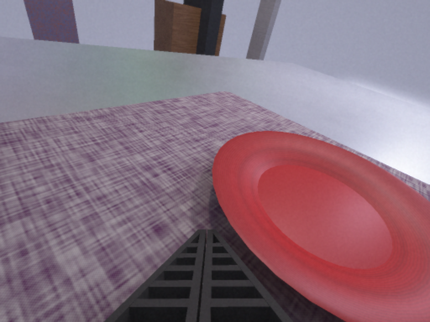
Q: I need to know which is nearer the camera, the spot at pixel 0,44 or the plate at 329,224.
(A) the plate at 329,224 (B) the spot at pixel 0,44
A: (A) the plate at 329,224
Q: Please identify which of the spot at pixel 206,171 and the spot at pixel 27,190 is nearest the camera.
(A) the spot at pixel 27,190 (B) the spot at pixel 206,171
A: (A) the spot at pixel 27,190
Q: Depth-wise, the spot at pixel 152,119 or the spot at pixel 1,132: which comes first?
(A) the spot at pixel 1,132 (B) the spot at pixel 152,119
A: (A) the spot at pixel 1,132
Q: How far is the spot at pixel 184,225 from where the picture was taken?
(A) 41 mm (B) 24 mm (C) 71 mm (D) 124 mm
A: (D) 124 mm
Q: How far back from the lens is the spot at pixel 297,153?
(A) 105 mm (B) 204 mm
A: (B) 204 mm
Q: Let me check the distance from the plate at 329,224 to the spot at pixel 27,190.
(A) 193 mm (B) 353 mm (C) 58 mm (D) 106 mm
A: (A) 193 mm
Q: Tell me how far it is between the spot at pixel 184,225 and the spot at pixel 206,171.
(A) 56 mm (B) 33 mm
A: (A) 56 mm
